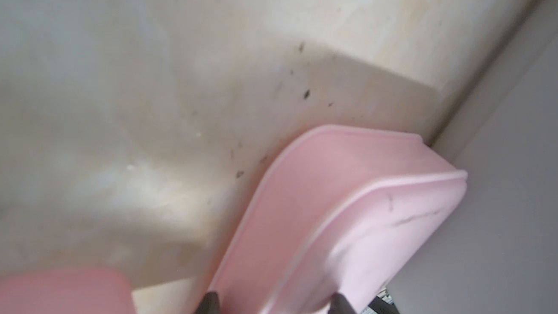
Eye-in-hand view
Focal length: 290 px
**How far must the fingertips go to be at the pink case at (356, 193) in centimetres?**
5.1 centimetres

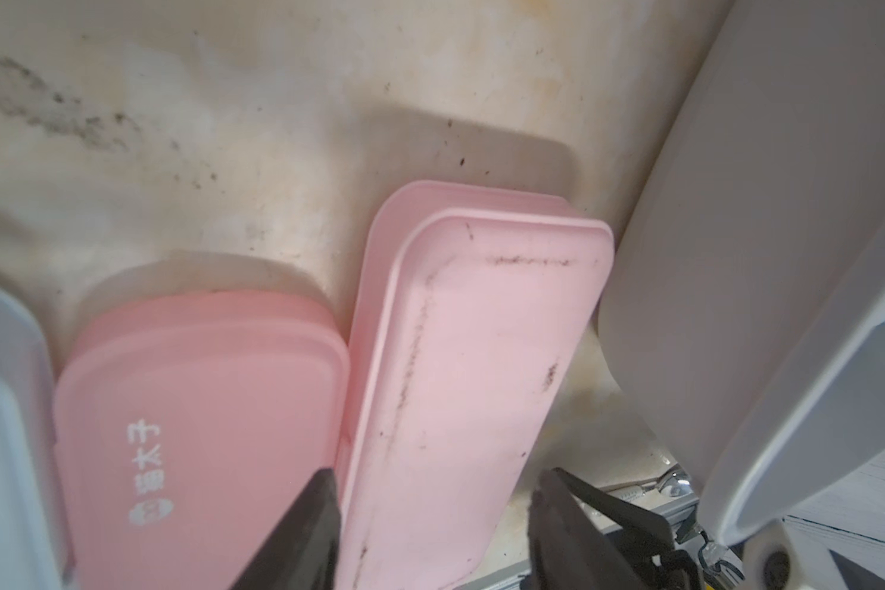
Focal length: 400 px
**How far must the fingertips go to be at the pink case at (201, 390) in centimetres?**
6.5 centimetres

